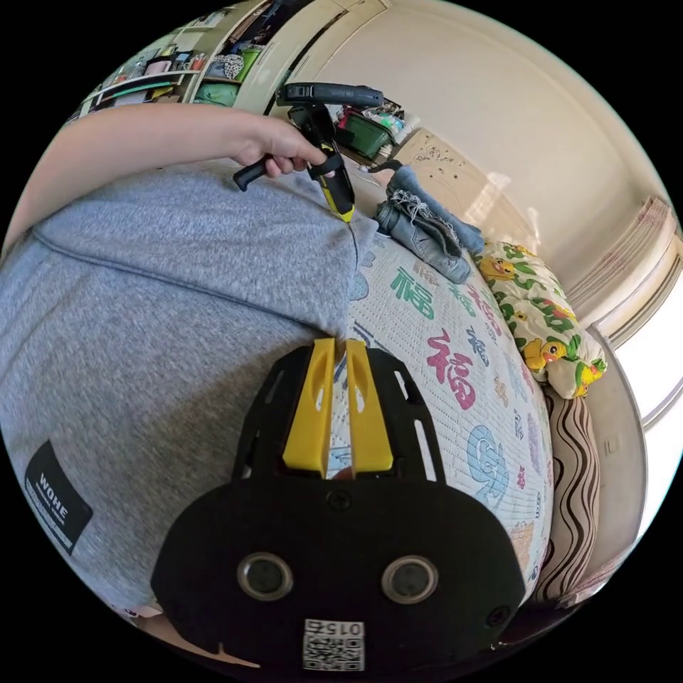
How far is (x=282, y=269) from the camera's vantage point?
200 mm

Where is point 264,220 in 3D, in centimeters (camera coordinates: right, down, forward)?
(-10.0, -16.4, 22.9)

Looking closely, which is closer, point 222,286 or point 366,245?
point 222,286

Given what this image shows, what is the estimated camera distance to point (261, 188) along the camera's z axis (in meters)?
0.27

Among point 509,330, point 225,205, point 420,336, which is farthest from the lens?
point 509,330

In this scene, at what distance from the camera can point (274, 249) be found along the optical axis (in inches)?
8.33

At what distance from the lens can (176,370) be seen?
4.50 inches

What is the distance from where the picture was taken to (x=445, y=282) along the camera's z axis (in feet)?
1.64

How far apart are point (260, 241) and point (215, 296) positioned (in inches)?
3.69

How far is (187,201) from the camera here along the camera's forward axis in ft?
0.58

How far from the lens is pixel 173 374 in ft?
0.37

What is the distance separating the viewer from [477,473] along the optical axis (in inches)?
8.49

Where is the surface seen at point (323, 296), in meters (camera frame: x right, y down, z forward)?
(-0.016, -0.049, 0.207)

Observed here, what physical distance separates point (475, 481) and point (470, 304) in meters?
0.49

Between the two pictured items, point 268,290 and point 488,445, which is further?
point 488,445

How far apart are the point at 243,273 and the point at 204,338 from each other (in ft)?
0.24

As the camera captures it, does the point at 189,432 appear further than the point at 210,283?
No

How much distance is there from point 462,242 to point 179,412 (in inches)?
24.55

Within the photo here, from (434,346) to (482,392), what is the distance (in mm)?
146

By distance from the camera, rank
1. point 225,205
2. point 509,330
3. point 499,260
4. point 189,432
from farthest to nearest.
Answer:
1. point 499,260
2. point 509,330
3. point 225,205
4. point 189,432

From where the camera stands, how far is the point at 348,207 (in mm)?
310

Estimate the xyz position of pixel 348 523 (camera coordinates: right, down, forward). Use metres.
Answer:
(0.003, 0.046, 0.038)

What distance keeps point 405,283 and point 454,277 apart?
10.46 inches
